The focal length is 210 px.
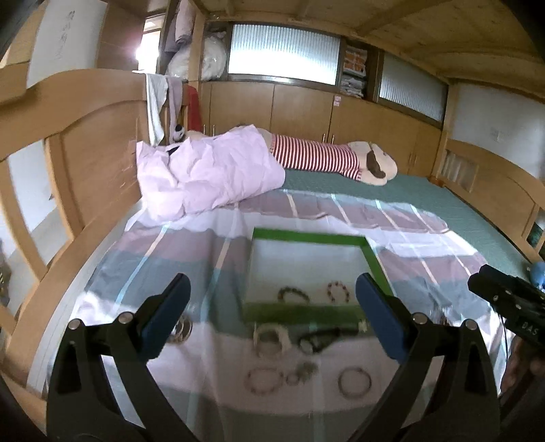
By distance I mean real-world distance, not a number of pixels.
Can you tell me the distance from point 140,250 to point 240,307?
30.2 cm

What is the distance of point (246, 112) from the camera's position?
45.80 inches

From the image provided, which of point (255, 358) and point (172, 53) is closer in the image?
point (255, 358)

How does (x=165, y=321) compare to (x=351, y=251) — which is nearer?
(x=165, y=321)

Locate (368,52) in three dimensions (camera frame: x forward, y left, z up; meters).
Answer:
(1.144, -0.753, 1.293)

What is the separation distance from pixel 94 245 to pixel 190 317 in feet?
1.04

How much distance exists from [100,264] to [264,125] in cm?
114.3

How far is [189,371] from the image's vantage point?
0.766 ft

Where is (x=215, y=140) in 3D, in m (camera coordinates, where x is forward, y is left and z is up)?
(0.759, 0.223, 0.295)

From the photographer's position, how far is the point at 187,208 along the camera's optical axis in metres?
0.58

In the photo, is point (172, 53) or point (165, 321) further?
point (172, 53)

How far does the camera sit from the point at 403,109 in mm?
1206

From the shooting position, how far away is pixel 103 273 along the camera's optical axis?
357 millimetres

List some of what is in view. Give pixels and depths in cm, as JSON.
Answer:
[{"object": "green-rimmed box", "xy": [306, 235], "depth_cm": 48.3}, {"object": "bed", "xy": [442, 203], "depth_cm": 96.9}]

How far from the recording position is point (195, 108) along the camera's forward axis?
104.1cm

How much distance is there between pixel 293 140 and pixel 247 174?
540mm

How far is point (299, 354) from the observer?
28.8 centimetres

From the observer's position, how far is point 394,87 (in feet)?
3.69
